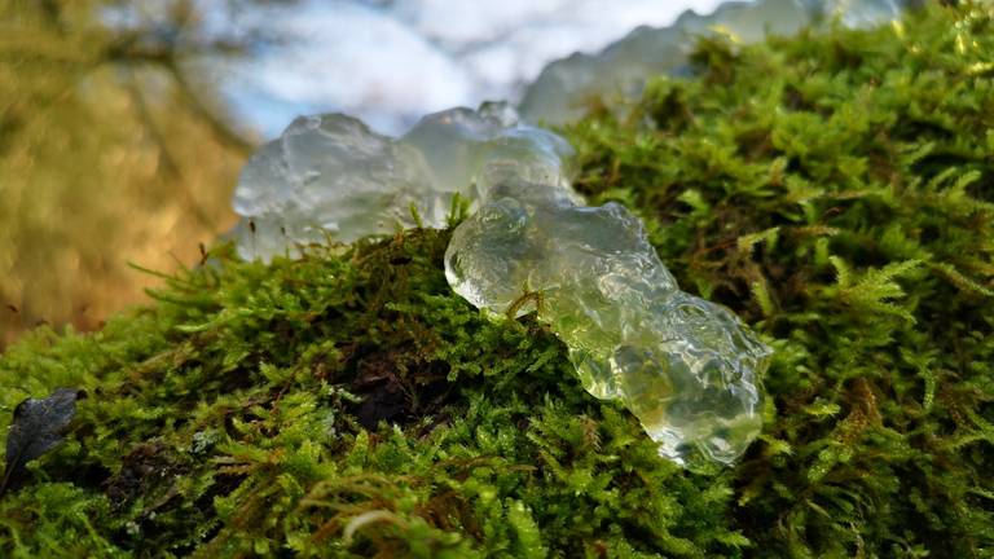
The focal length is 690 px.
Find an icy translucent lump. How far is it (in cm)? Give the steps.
Pixel: (383, 176)
Edges: (236, 205), (564, 140)
Size in pixels = sqrt((564 - 236)**2 + (205 - 140)**2) = 334 px
True size ~ 5.5 cm
Depth = focal length * true size / size in pixels = 690 * 5.5 / 334 = 11.4 cm
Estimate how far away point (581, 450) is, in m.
0.078
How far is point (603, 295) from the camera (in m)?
0.083
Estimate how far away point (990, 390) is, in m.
0.090
